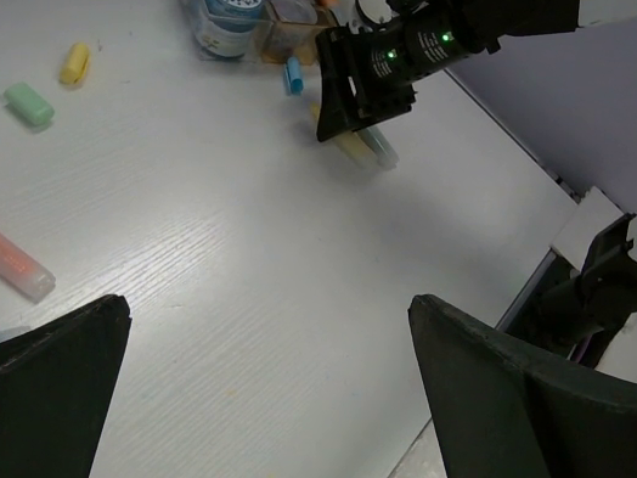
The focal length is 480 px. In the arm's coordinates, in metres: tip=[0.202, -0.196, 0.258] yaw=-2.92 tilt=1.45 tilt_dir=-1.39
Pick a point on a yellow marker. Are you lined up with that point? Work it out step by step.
Yellow marker: pixel (77, 62)
Spot straight below the gripper: (163, 441)
Gap right in the image ≈ -0.132 m
Gap up in the image ≈ 0.330 m
Image right, in the arm's axes = (cos(yaw), sin(yaw)) = (cos(-2.92), sin(-2.92)) = (-0.976, -0.220)
Image up, in the arm's axes = (-sin(yaw), cos(yaw)) = (0.220, -0.976)
Move = gap right × image right + gap up × image up = -0.132 × (-0.976, -0.220) + 0.330 × (0.220, -0.976) = (0.201, -0.293) m
Goal = tip + move = (0.202, -0.196) + (0.201, -0.293) = (0.403, -0.489) m
Length of the move = √(0.201² + (-0.293)²) = 0.355 m
Lined up (within 0.02 m)? 0.355 ≥ 0.02, so no
